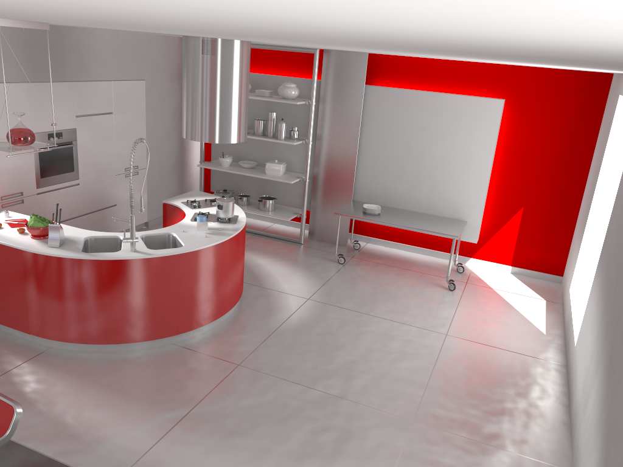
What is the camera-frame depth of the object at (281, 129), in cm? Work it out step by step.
Edge pixels: (283, 118), (281, 140)
Real span across the view ~ 29.3 cm
Apparent span = sqrt((283 - 281)**2 + (140 - 118)**2) = 22 px
Focal length ~ 540 px
Depth = focal length * real span / apparent span = 540 * 29.3 / 22 = 719.2 cm
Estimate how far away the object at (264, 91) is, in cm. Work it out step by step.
Edge pixels: (255, 91), (273, 91)
Real span across the view ~ 24.7 cm
Apparent span = 273 - 255 = 18 px
Depth = focal length * real span / apparent span = 540 * 24.7 / 18 = 741.0 cm
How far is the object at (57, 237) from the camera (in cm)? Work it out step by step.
Edge pixels: (56, 224), (56, 247)
Real span across the view ~ 19.0 cm
Apparent span = 247 - 224 = 23 px
Depth = focal length * real span / apparent span = 540 * 19.0 / 23 = 446.1 cm
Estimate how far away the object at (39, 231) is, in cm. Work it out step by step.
Edge pixels: (26, 228), (48, 228)
Real span across the view ~ 18.6 cm
Apparent span = 48 - 26 = 22 px
Depth = focal length * real span / apparent span = 540 * 18.6 / 22 = 456.5 cm
